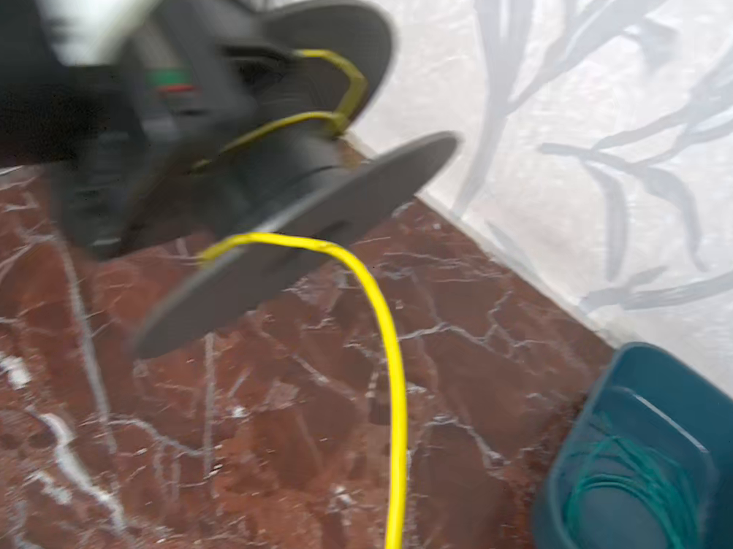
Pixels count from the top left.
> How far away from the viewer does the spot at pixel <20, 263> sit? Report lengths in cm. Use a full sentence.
From where the picture was taken, the spot at pixel <20, 263> is about 48.8 cm away.
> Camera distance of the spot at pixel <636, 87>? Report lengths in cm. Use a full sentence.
The estimated depth of the spot at pixel <636, 87> from the camera is 48.0 cm.
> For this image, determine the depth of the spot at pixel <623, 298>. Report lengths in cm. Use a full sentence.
In this image, the depth of the spot at pixel <623, 298> is roughly 58.2 cm.
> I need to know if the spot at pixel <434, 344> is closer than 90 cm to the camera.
Yep
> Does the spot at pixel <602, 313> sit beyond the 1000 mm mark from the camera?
Nope
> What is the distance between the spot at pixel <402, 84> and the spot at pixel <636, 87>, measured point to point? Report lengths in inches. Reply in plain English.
Straight-line distance, the spot at pixel <402, 84> to the spot at pixel <636, 87>: 11.4 in.
